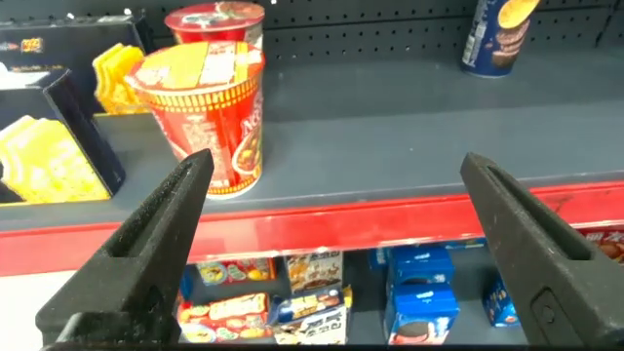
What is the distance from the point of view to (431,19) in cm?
43.1

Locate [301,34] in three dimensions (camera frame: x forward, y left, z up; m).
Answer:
(0.436, 0.014, 0.199)

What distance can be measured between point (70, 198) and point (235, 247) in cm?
14.4

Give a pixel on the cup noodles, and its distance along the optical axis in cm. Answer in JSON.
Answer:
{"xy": [205, 107], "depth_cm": 20.8}

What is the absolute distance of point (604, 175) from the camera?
274 millimetres

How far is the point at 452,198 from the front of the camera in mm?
270

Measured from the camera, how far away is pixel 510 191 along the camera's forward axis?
0.339 ft

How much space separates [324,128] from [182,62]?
6.13 inches

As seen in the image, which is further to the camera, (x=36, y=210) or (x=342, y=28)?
(x=342, y=28)

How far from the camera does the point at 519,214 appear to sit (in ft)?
0.302

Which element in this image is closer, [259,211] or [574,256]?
[574,256]

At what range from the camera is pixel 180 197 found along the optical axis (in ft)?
0.319

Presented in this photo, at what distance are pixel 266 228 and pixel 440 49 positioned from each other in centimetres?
37.3

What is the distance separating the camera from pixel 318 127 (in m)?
0.342

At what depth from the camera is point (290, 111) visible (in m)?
0.369

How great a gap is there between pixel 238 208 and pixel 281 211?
0.116ft

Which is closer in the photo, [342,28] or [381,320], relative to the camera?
[342,28]

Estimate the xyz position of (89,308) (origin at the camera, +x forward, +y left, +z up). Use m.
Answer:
(0.065, 0.046, -0.027)
